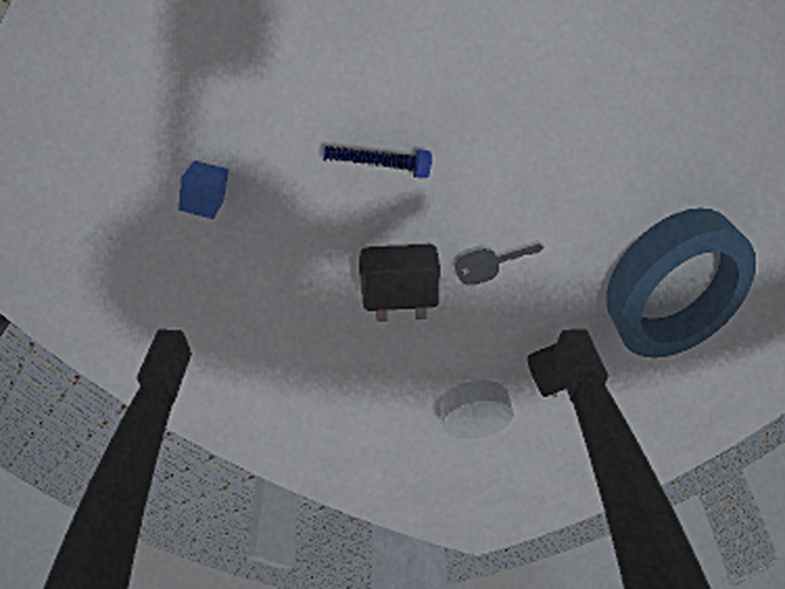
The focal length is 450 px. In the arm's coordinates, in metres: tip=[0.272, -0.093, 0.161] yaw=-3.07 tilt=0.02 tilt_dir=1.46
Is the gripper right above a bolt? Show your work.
Bolt: at (383, 157)
Where the gripper would land: (373, 159)
Offset right in the image ~ 0.003 m
Offset up in the image ~ 0.006 m
Image right, in the arm's axes = (cos(yaw), sin(yaw)) = (cos(-3.07), sin(-3.07)) = (-0.997, -0.072)
Image up, in the arm's axes = (-sin(yaw), cos(yaw)) = (0.072, -0.997)
Move = offset right * image right + offset up * image up = 0.003 * (-0.997, -0.072) + 0.006 * (0.072, -0.997) = (-0.003, -0.006) m
Goal = tip + move = (0.272, -0.093) + (-0.003, -0.006) = (0.269, -0.099) m
Distance to move = sqrt((-0.003)**2 + (-0.006)**2) = 0.007 m
Lined up (within 0.02 m)? 0.007 < 0.02, so yes
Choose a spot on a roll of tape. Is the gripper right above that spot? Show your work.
Roll of tape: at (658, 260)
Where the gripper would land: (373, 159)
Offset right in the image ~ 0.156 m
Offset up in the image ~ -0.039 m
Image right, in the arm's axes = (cos(yaw), sin(yaw)) = (cos(-3.07), sin(-3.07)) = (-0.997, -0.072)
Image up, in the arm's axes = (-sin(yaw), cos(yaw)) = (0.072, -0.997)
Move = offset right * image right + offset up * image up = 0.156 * (-0.997, -0.072) + (-0.039) * (0.072, -0.997) = (-0.158, 0.028) m
Goal = tip + move = (0.272, -0.093) + (-0.158, 0.028) = (0.114, -0.065) m
Distance to move = sqrt((-0.158)**2 + 0.028**2) = 0.160 m
Lined up (within 0.02 m)? 0.160 >= 0.02, so no
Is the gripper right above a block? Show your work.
Block: at (203, 189)
Where the gripper would land: (373, 159)
Offset right in the image ~ -0.079 m
Offset up in the image ~ -0.004 m
Image right, in the arm's axes = (cos(yaw), sin(yaw)) = (cos(-3.07), sin(-3.07)) = (-0.997, -0.072)
Image up, in the arm's axes = (-sin(yaw), cos(yaw)) = (0.072, -0.997)
Move = offset right * image right + offset up * image up = -0.079 * (-0.997, -0.072) + (-0.004) * (0.072, -0.997) = (0.078, 0.010) m
Goal = tip + move = (0.272, -0.093) + (0.078, 0.010) = (0.350, -0.083) m
Distance to move = sqrt(0.078**2 + 0.010**2) = 0.079 m
Lined up (within 0.02 m)? 0.079 >= 0.02, so no
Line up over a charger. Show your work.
Charger: at (399, 278)
Where the gripper would land: (373, 159)
Offset right in the image ~ 0.013 m
Offset up in the image ~ -0.053 m
Image right, in the arm's axes = (cos(yaw), sin(yaw)) = (cos(-3.07), sin(-3.07)) = (-0.997, -0.072)
Image up, in the arm's axes = (-sin(yaw), cos(yaw)) = (0.072, -0.997)
Move = offset right * image right + offset up * image up = 0.013 * (-0.997, -0.072) + (-0.053) * (0.072, -0.997) = (-0.017, 0.052) m
Goal = tip + move = (0.272, -0.093) + (-0.017, 0.052) = (0.255, -0.041) m
Distance to move = sqrt((-0.017)**2 + 0.052**2) = 0.055 m
Lined up before moving (within 0.02 m)? 0.055 >= 0.02, so no
